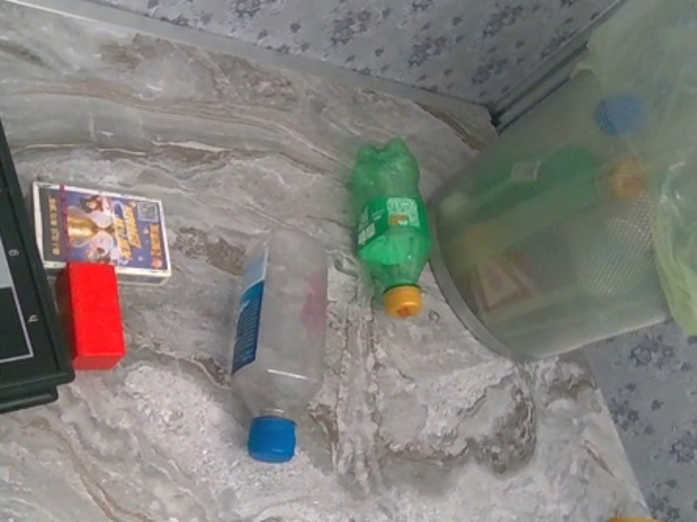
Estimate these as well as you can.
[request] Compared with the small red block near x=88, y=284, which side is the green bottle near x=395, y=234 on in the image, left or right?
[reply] Right.
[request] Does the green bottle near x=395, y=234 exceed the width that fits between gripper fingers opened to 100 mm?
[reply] No.
